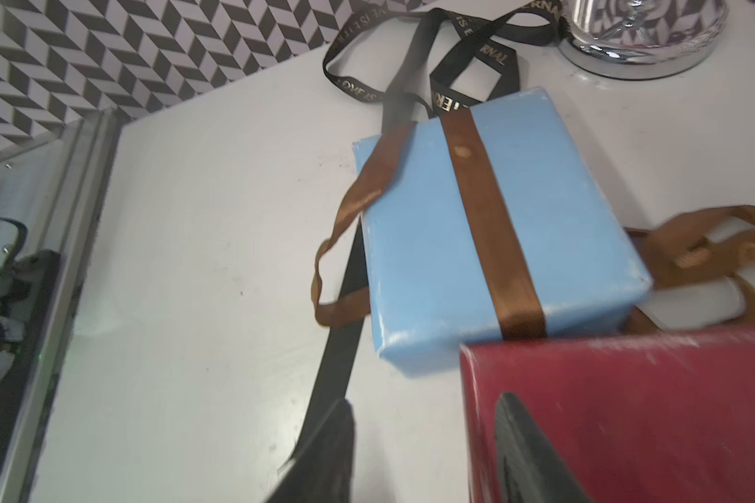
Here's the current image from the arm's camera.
**In a straight line, how far is the brown ribbon @ (682,260) from the fingertips?**
Approx. 22 centimeters.

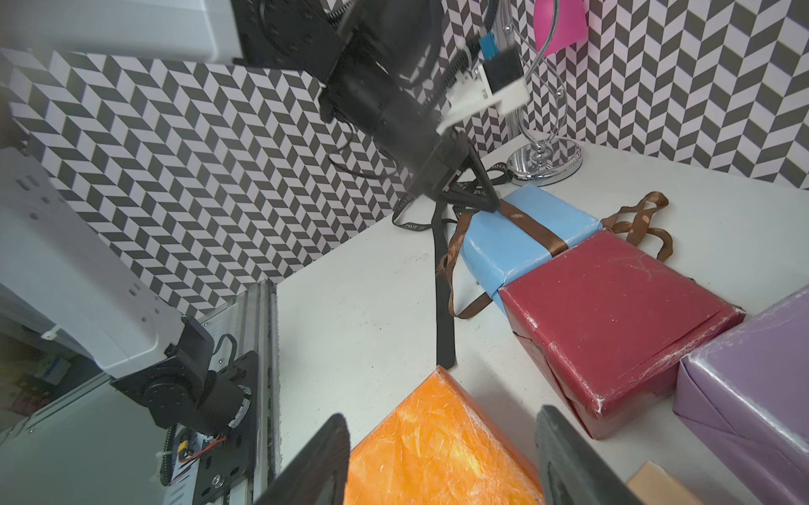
**In a straight line, how far is the lilac box @ (743,379) from the fingertips?**
Approx. 22 centimeters.

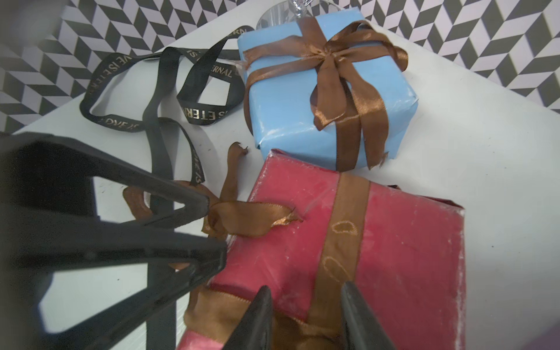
**In a straight line, how far is the brown ribbon @ (354,107) from the fingertips?**
Approx. 13 centimeters.

